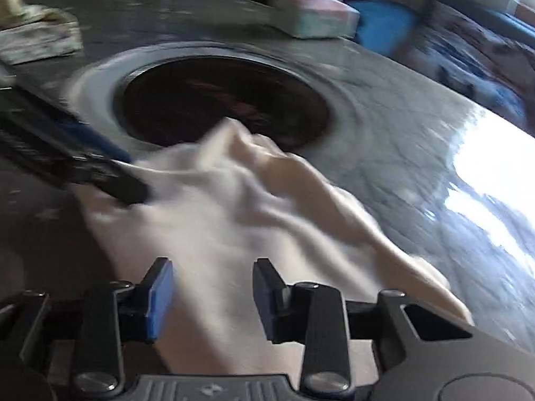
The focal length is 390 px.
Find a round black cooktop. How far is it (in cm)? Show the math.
Position in the image: (177, 100)
Edges: (115, 98), (329, 106)
Span in pixels = √((329 − 115)² + (106 − 98)²) = 214 px
Actual span ≈ 23.2 cm
Distance = focal length × actual span ÷ span in pixels = 390 × 23.2 ÷ 214 = 42.3 cm
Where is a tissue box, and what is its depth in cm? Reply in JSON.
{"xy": [304, 16], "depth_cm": 56.5}
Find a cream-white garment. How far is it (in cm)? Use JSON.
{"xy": [233, 201], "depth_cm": 22.0}
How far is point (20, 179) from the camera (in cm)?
27.6
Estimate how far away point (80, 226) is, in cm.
24.8
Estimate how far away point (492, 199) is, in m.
0.320
